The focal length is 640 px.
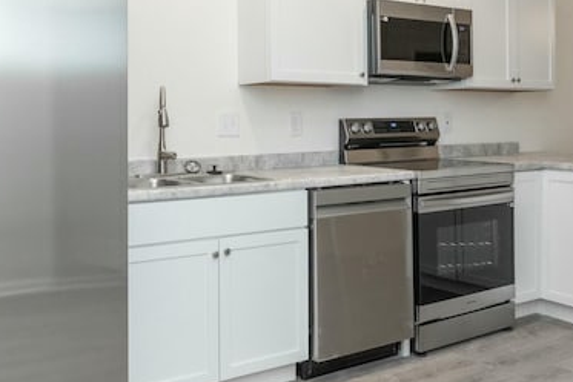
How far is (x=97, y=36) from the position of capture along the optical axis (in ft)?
6.55

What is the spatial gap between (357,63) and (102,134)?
1662mm

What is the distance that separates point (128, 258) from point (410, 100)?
232cm

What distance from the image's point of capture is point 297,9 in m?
3.07

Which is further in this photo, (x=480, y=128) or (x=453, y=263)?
(x=480, y=128)

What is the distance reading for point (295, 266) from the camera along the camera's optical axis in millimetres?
2761

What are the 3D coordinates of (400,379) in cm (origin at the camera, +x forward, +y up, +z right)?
(290, -83, 50)

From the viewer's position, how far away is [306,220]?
2766 mm

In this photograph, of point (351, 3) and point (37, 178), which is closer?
point (37, 178)

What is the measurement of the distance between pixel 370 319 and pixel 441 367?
1.35ft

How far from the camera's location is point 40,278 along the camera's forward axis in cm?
198

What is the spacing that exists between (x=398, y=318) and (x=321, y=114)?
3.94 ft

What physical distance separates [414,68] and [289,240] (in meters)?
1.32

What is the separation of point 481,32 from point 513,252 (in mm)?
1315

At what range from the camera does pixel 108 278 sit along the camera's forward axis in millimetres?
2093

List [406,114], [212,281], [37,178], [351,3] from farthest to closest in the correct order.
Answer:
[406,114], [351,3], [212,281], [37,178]

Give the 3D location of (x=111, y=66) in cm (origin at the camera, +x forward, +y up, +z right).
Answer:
(203, 40, -57)

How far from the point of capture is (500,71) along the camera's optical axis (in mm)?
3916

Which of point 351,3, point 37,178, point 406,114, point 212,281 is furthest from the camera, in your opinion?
point 406,114

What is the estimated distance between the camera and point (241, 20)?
3.21 m

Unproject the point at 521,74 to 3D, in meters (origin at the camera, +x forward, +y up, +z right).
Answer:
(4.02, 0.74, 1.49)

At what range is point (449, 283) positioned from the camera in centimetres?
325

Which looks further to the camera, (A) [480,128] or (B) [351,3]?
(A) [480,128]
